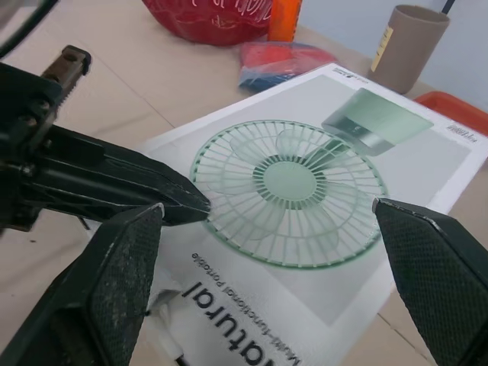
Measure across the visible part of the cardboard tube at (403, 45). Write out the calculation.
Real size ≈ 6.7 cm
Edges: (382, 35), (429, 57)
Size in pixels = √((429 − 382)² + (57 − 35)²) = 52 px
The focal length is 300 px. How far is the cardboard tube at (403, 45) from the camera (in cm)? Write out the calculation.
Distance from the camera = focal length × real size ÷ size in pixels = 300 × 6.7 ÷ 52 = 38.7 cm
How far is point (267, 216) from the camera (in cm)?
15.6
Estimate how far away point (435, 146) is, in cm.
20.4
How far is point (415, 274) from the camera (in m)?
0.08
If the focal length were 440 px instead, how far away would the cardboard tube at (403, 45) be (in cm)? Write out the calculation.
Distance from the camera = focal length × real size ÷ size in pixels = 440 × 6.7 ÷ 52 = 56.7 cm
